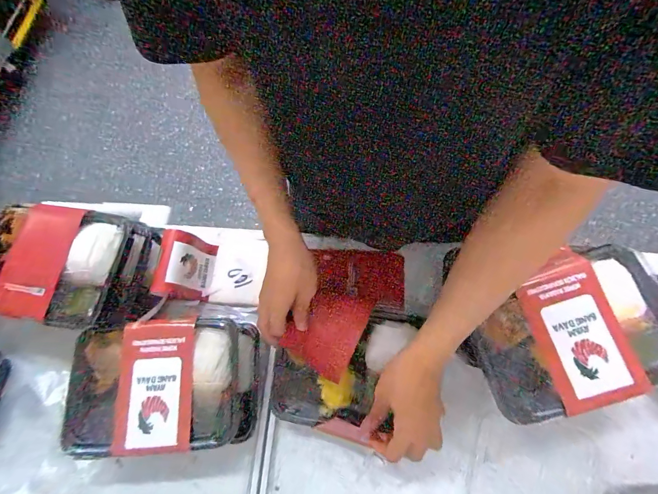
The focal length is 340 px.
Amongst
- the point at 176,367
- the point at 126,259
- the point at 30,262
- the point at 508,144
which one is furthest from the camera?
the point at 30,262

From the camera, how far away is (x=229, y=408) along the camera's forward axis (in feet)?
1.519

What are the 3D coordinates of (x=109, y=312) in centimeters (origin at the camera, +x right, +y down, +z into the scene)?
(-31.3, 9.4, 48.4)

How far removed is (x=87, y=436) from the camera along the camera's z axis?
43.1cm

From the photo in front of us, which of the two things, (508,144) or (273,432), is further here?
(273,432)

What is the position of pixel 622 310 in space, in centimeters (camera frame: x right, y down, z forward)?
(35.2, 7.6, 40.7)

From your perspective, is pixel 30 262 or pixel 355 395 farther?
pixel 30 262

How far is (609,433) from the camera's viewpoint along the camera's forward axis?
486mm

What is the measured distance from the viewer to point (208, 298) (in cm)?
57.6

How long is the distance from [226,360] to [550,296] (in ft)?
1.415

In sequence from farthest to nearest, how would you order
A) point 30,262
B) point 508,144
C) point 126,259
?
point 30,262, point 126,259, point 508,144

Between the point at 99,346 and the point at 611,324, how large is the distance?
0.667 meters

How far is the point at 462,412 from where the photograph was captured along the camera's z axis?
1.606 feet

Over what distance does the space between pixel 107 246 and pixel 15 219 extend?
0.193 meters

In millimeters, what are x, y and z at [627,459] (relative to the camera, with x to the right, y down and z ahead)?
(413, 294, 471)

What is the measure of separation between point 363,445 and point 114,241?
0.461 m

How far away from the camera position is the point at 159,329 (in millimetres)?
475

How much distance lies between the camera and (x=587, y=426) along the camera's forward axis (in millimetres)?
488

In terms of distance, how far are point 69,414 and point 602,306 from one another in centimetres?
68.7

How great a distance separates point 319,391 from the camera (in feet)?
1.650

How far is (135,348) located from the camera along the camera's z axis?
18.23 inches

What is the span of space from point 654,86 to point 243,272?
0.536m

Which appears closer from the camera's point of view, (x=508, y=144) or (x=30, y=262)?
(x=508, y=144)
